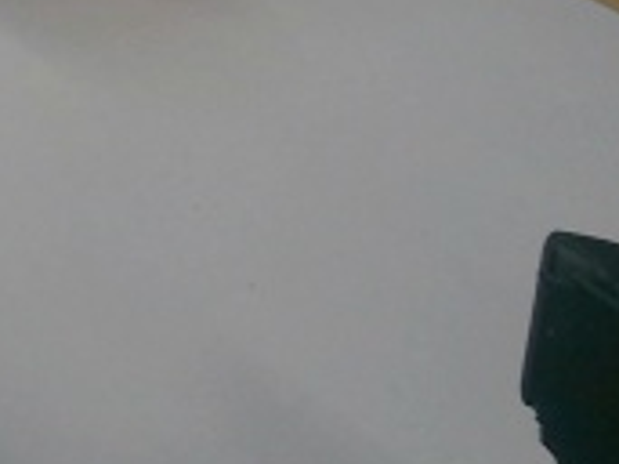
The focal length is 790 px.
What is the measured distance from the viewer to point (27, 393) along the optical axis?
15.8 cm

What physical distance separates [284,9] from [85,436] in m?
0.207

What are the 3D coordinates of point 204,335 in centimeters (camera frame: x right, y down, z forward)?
(-2.5, 2.5, 18.6)

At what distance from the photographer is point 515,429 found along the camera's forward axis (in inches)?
7.90

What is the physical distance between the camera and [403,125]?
11.07 inches

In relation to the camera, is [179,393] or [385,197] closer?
[179,393]

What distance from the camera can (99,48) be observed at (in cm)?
25.5

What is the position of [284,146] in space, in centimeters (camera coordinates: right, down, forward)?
(-0.9, -2.7, 25.0)

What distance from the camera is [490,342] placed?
21.9 cm

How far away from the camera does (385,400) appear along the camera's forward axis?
7.56 inches

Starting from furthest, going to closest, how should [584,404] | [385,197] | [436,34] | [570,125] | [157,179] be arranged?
[436,34], [570,125], [385,197], [157,179], [584,404]

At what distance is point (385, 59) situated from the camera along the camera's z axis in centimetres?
31.0

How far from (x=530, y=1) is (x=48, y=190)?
10.78 inches

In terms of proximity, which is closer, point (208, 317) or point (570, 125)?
point (208, 317)

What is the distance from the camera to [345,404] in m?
0.187

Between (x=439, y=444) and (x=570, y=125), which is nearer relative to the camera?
(x=439, y=444)

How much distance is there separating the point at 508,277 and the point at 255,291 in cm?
7.9

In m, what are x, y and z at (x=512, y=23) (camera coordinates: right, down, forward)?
(0.086, -0.092, 0.369)

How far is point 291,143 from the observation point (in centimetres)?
25.3

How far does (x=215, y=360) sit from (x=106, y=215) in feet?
0.165

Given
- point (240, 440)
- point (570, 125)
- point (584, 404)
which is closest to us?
point (584, 404)

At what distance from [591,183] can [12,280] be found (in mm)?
202

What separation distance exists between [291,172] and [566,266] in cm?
15.2
